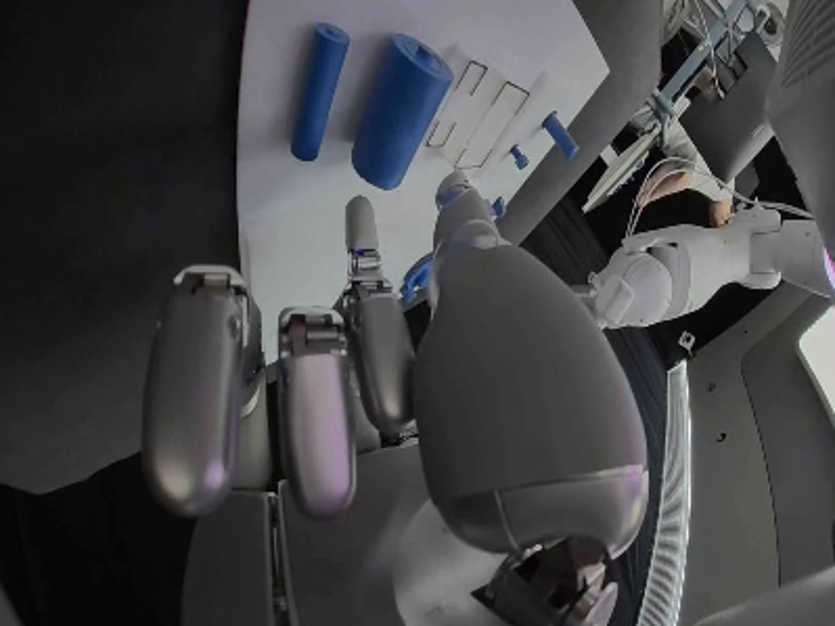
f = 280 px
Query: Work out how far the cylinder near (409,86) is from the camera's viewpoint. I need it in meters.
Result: around 0.112 m
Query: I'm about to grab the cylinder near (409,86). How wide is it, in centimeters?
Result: around 2.9 cm
